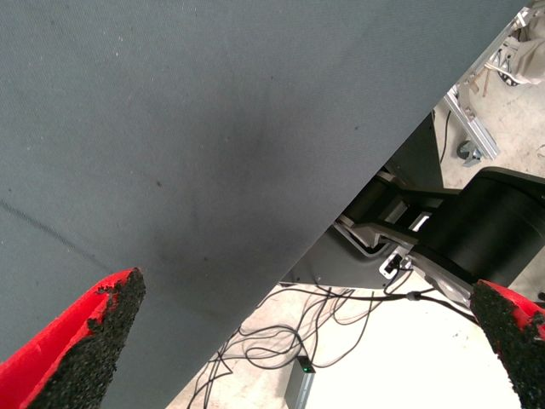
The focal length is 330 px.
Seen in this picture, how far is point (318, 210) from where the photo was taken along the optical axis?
185mm

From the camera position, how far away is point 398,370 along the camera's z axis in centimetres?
153.4

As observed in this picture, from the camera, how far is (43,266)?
0.15 m

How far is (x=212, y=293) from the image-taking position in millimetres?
180

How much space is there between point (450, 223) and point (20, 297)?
1.518 feet

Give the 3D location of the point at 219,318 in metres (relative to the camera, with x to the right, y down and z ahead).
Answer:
(-0.033, 0.062, 0.185)

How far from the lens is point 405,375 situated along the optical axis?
1.56 m

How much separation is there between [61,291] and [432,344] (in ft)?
5.69

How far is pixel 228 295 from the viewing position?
183 mm

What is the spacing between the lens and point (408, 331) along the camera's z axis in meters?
1.49

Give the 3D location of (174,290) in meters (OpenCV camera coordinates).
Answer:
(-0.054, 0.043, 0.173)

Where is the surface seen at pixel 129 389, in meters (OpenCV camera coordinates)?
(-0.082, 0.100, 0.181)

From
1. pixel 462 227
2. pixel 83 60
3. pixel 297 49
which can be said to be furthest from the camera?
pixel 462 227

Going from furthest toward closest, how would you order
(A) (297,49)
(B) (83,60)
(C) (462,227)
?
(C) (462,227) > (A) (297,49) > (B) (83,60)

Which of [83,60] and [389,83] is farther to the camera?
[389,83]

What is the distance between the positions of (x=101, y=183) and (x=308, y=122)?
4.08 inches

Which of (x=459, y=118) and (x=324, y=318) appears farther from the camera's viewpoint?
(x=324, y=318)

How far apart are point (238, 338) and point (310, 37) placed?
4.062 feet

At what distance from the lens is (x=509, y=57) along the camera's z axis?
1.23m

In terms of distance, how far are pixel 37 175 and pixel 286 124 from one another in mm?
115

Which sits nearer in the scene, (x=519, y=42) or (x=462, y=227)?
(x=462, y=227)

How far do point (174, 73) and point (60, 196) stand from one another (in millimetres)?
75

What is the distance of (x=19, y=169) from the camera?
0.14m
